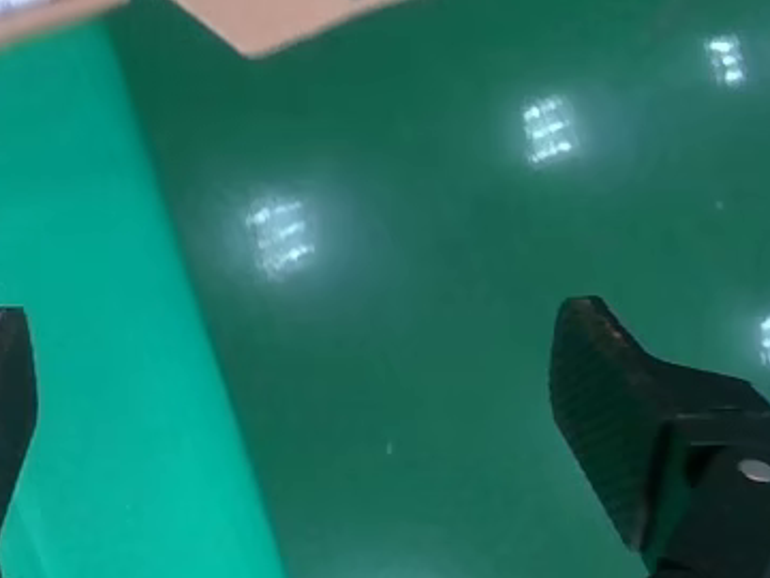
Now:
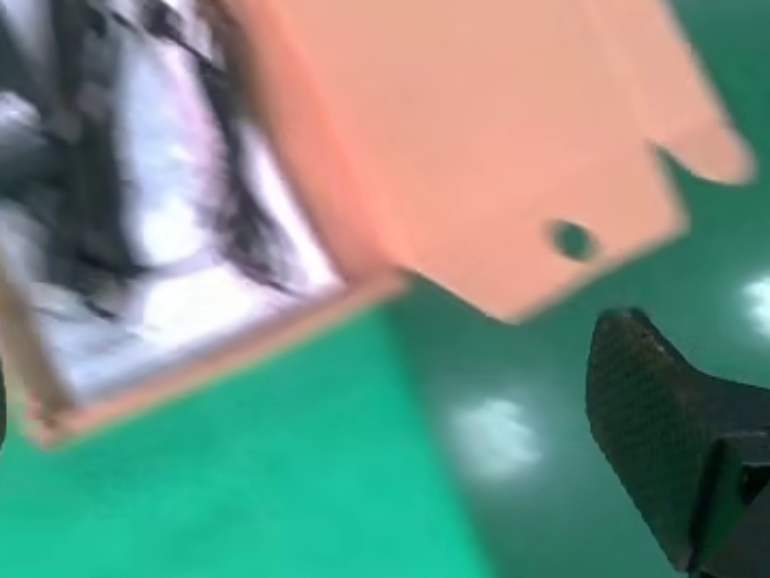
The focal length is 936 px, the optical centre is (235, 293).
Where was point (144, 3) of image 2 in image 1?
out of view
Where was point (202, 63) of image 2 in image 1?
out of view
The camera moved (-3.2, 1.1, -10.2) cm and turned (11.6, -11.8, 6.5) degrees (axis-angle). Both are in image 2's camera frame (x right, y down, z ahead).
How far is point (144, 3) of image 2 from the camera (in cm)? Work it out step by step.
Same point in image 1: out of view, so can't triangulate
Depth ≈ 46.2 cm
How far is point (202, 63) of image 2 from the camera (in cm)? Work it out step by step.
Same point in image 1: out of view, so can't triangulate
Depth ≈ 46.4 cm
